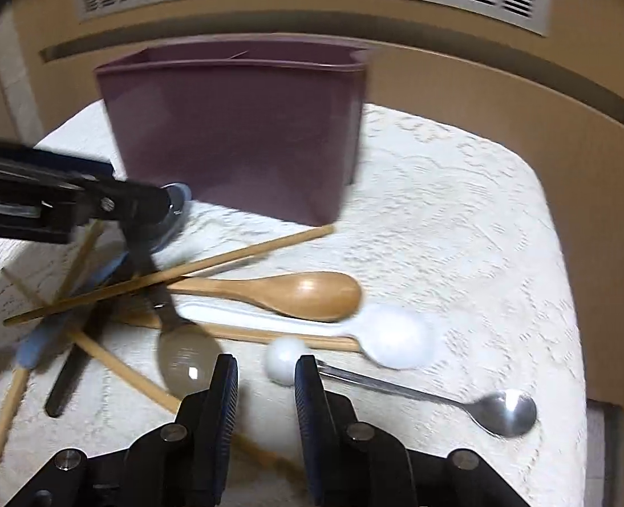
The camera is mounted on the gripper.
Query: The white round knob at [284, 353] is how far from the camera?
Result: 14.8 cm
Query: Which would the camera see as farther away: the white spoon at [392, 334] or the cloth-covered table at [466, 240]?
Result: the cloth-covered table
Query: Looking at this photo, what's the depth of the metal spoon at [502, 412]?
Result: 13.7 cm
Query: For this image, determine the depth of the grey spoon at [185, 353].
Result: 15.2 cm
Query: Is the spot at pixel [475, 182] less than 50 cm out from the lens? Return a boolean.
Result: true
Query: depth of the wooden spoon at [301, 292]
Result: 17.5 cm
Query: Which is at a greater distance from the camera, the spot at pixel [297, 485] or the spot at pixel [68, 93]?
Result: the spot at pixel [68, 93]
